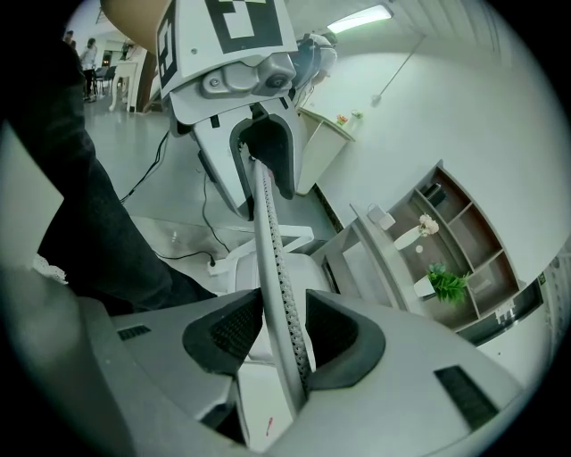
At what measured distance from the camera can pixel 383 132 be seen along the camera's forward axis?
91.9 cm

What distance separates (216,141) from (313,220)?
1.199m

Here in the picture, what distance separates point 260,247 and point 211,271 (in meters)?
0.806

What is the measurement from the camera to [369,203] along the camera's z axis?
1037mm

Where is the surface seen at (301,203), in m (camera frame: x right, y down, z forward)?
(0.161, -0.227, 1.340)

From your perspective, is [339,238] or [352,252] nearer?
[339,238]

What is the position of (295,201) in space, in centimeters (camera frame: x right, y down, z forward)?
(10.5, -24.0, 131.3)

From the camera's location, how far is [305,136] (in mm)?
1473

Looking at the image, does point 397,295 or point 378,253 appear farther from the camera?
point 378,253

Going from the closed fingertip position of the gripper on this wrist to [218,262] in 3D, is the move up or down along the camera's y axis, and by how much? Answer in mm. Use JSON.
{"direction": "down", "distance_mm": 187}

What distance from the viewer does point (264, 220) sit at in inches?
4.44

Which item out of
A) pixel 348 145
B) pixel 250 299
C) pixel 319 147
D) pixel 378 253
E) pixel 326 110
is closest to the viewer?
pixel 250 299

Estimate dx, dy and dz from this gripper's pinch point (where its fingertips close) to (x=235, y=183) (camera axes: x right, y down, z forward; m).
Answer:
(-0.035, -0.089, 0.001)

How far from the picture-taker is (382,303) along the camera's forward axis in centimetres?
75.7

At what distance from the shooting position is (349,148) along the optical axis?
4.090 feet

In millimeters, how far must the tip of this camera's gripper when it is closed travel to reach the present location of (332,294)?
45

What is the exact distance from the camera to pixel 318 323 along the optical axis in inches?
3.39

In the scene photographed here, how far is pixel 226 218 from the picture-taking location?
75.6 centimetres

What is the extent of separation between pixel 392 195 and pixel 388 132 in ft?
1.954

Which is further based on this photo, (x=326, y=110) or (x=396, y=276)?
(x=326, y=110)

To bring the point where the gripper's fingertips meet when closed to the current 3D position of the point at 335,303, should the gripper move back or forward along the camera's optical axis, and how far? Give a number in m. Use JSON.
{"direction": "back", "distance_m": 0.029}

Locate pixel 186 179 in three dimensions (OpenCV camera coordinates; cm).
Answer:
(-68.1, -31.4, 77.5)

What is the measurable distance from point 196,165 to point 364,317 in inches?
48.84

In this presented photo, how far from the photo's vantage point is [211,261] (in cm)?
76.6

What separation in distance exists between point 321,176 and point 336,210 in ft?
1.672

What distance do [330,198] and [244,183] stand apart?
4.728 ft

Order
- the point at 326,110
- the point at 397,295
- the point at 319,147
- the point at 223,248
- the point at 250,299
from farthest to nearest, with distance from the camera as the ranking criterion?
the point at 326,110 → the point at 319,147 → the point at 223,248 → the point at 397,295 → the point at 250,299
